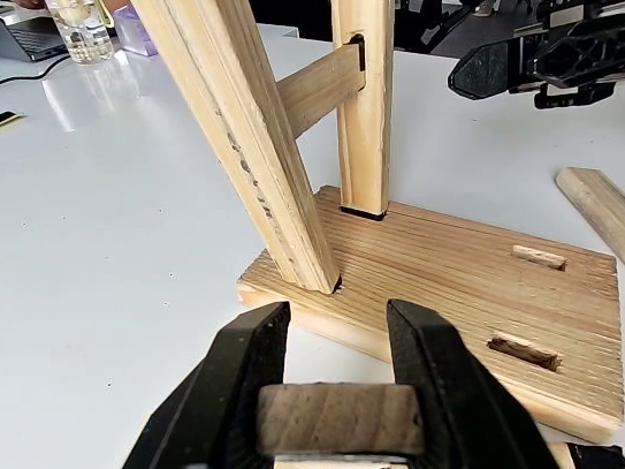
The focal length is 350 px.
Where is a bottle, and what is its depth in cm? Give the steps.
Pixel: (71, 6)
Opposite edges: (59, 29), (100, 15)
Span in the image = sqrt((100 - 59)^2 + (29 - 15)^2) = 43 px
True span: about 7.3 cm
Distance = focal length * true span / span in the image = 350 * 7.3 / 43 = 59.4 cm
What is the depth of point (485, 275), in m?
0.238
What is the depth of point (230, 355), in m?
0.070
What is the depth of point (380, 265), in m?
0.247
